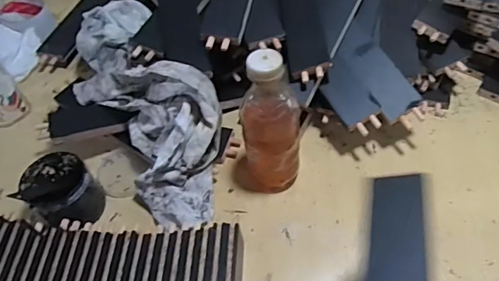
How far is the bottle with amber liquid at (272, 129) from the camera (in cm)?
54.8
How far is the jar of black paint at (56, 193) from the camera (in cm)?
57.9
